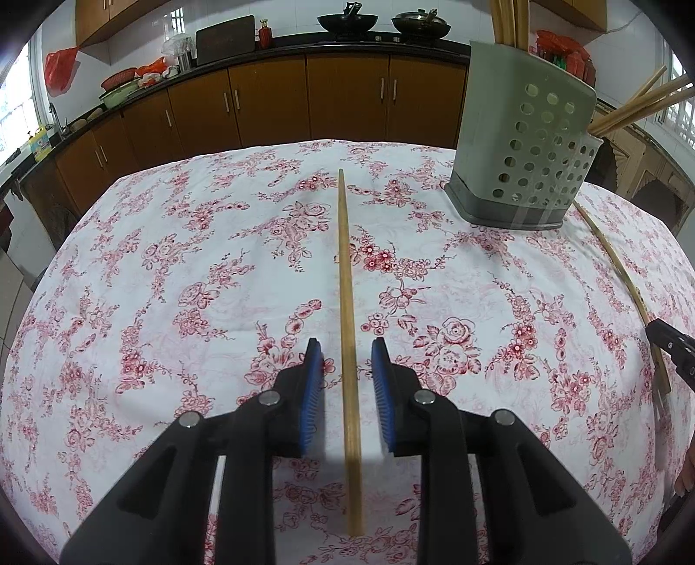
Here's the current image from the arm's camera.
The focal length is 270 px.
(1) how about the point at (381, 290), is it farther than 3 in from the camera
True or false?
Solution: true
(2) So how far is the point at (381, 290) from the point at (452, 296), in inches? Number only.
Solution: 1.7
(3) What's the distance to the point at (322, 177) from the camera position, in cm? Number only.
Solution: 23.7
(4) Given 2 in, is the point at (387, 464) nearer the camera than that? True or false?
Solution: false
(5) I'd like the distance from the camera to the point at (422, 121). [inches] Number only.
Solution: 44.3
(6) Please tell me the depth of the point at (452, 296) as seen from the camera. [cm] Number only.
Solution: 15.2
